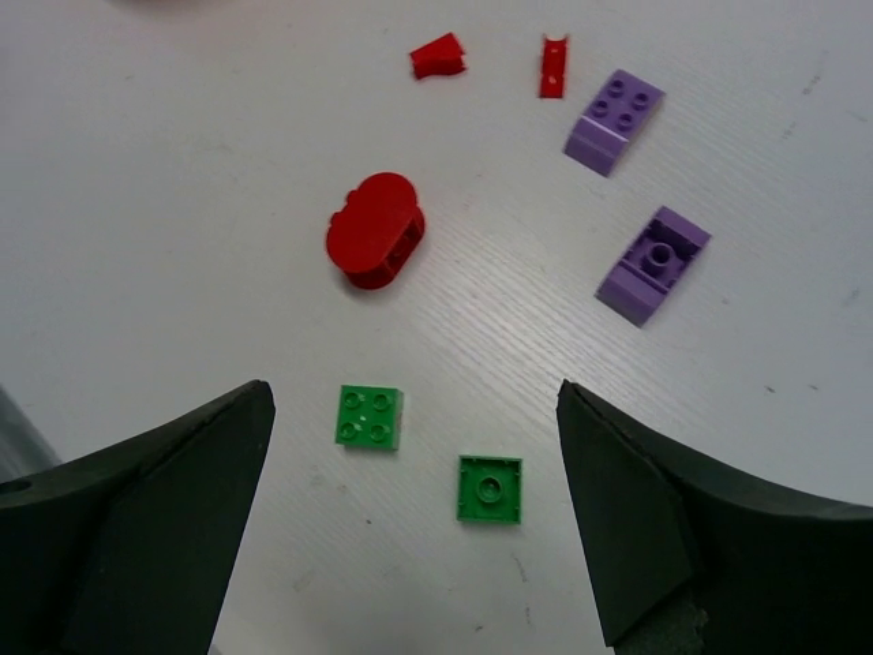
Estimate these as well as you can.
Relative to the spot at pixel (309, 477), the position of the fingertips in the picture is higher.
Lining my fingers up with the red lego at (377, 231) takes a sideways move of 27 millimeters left.
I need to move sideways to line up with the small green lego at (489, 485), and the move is 32 millimeters right.
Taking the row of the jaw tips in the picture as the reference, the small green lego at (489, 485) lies below it.
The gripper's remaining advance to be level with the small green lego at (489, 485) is 30 millimeters.
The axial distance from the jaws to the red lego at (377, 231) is 148 millimeters.
